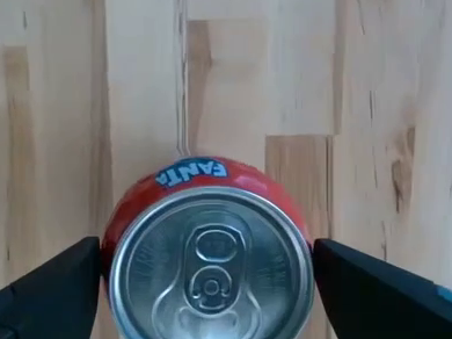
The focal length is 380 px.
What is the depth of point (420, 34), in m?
0.208
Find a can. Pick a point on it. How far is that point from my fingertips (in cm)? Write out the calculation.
Where the fingertips would meet: pixel (217, 253), depth ~ 10.9 cm
Can: pixel (209, 268), depth ~ 10.2 cm
Ahead = object depth - fingertip depth = 10.2 - 10.9 = -0.7 cm
Right of the fingertips ~ -0.3 cm
Down from the fingertips ~ 0.3 cm
Straight-line distance = sqrt(ahead**2 + right**2 + down**2) = sqrt((-0.7)**2 + (-0.3)**2 + 0.3**2) = 0.8 cm
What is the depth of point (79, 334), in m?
0.086
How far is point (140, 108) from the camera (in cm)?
21.1
